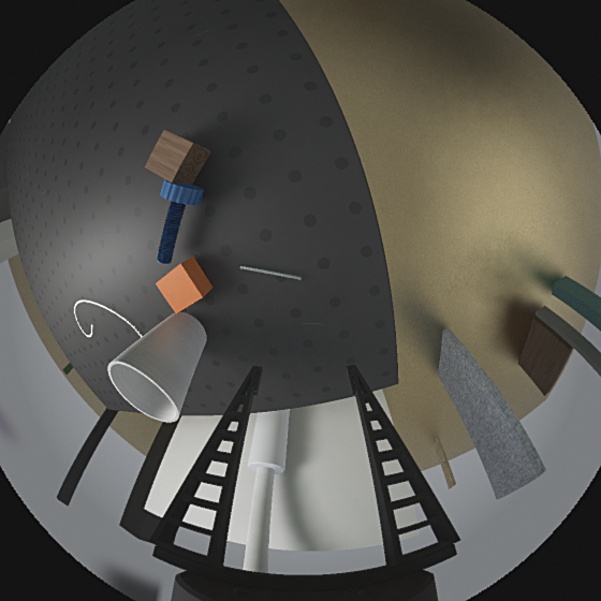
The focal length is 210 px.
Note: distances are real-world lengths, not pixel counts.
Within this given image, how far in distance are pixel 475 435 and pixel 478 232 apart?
120.3 centimetres

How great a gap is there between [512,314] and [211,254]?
80.82 inches

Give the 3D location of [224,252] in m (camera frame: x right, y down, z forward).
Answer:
(-0.073, -0.046, 0.194)

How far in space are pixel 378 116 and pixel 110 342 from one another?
1.240 m

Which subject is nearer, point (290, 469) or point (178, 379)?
point (178, 379)

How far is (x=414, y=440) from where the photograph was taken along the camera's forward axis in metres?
1.897

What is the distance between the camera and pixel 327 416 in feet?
1.809

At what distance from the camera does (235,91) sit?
12.2 centimetres

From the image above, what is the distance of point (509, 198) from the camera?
0.764 meters

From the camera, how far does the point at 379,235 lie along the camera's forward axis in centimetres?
18.3

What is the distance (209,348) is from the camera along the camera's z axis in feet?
0.812

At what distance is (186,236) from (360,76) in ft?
3.793

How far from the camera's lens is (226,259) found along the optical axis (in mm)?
197

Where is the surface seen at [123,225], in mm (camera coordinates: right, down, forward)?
(-206, -87, 178)

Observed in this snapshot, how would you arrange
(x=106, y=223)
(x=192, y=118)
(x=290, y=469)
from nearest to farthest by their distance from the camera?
(x=192, y=118) → (x=106, y=223) → (x=290, y=469)

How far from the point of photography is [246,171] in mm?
160

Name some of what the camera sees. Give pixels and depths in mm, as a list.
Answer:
- cube (177, 158): 122 mm
- bolt (175, 215): 153 mm
- block (185, 284): 182 mm
- cup (161, 365): 147 mm

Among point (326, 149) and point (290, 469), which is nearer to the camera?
point (326, 149)
